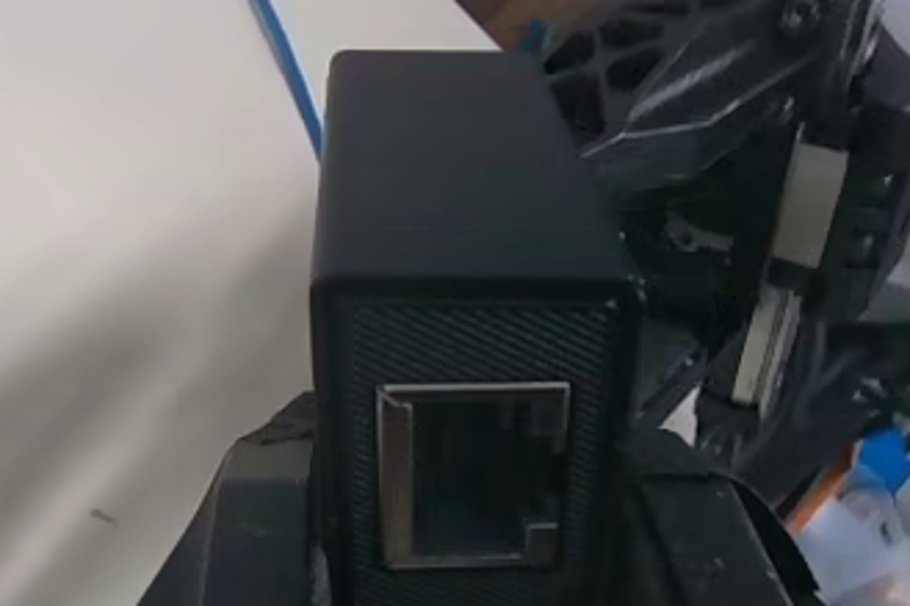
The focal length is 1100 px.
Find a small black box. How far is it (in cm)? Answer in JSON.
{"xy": [474, 286], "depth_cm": 6.9}
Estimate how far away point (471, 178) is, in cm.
8.2
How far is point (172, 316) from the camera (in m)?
0.293
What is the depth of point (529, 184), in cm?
8.2
